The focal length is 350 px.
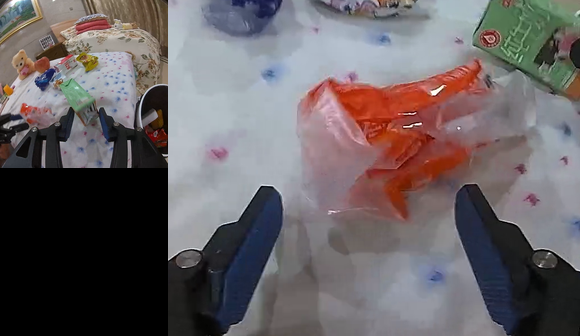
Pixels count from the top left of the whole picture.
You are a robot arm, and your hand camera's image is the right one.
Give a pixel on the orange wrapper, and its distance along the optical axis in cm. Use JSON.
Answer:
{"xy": [399, 133], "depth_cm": 11.7}

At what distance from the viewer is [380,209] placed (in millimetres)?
141

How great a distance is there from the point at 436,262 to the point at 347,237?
0.122 feet

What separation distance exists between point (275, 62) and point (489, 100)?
110 mm

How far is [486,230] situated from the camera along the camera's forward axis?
92 mm

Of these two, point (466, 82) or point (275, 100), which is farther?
point (275, 100)

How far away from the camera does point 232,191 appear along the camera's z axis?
5.30 inches

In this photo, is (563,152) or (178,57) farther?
(563,152)

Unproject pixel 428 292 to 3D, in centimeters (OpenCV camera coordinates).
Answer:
(2.1, 4.9, 13.1)

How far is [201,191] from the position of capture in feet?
0.431

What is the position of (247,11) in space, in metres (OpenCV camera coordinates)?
(-0.068, -0.081, 0.163)

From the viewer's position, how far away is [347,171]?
0.115 metres

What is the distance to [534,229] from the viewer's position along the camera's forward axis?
15.3 cm

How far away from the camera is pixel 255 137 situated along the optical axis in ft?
0.489

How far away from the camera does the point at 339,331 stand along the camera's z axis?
0.117 m

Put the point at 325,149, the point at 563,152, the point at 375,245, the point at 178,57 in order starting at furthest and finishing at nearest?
the point at 563,152, the point at 178,57, the point at 375,245, the point at 325,149

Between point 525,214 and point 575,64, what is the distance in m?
0.094

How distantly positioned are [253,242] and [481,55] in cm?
18.2
